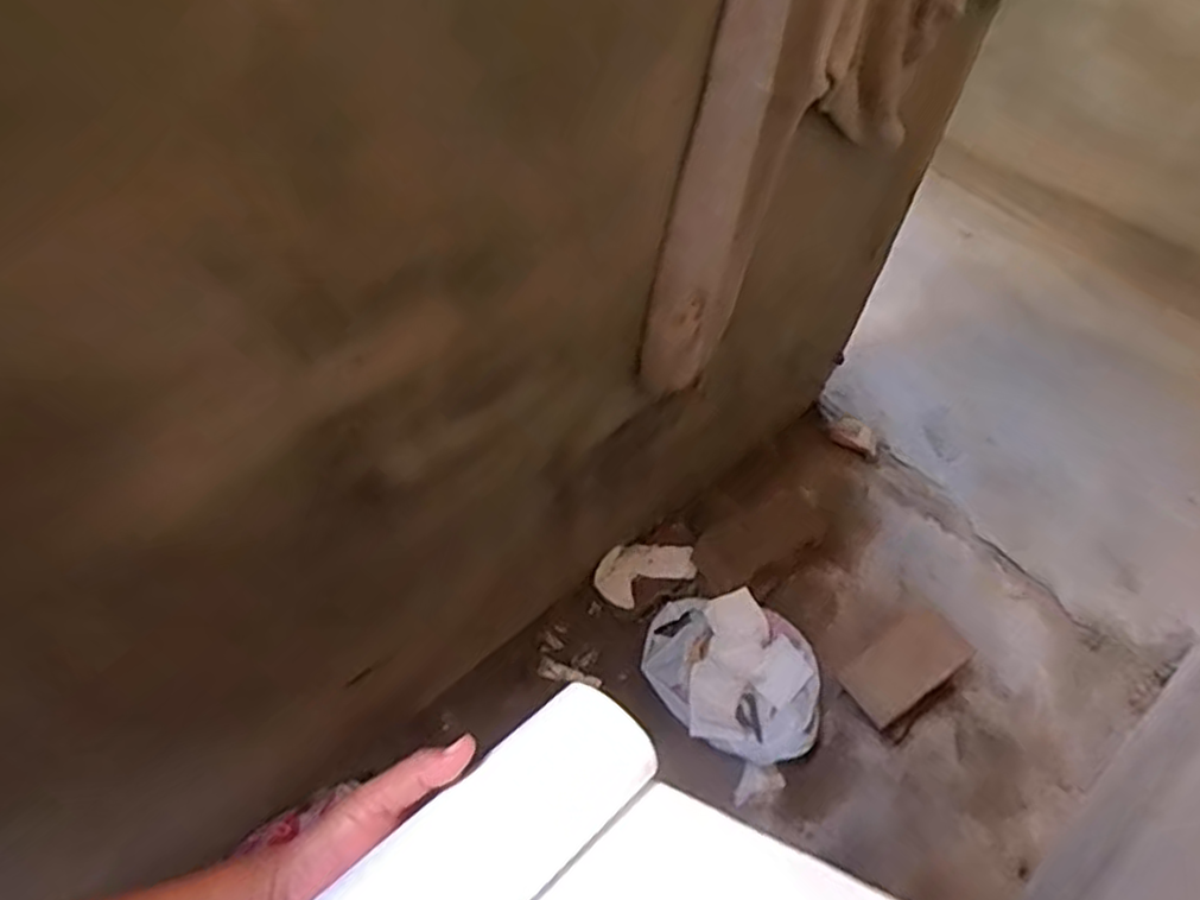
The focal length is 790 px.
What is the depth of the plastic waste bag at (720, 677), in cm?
149.4
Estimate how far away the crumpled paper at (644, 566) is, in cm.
163.5
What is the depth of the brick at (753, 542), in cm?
157.5
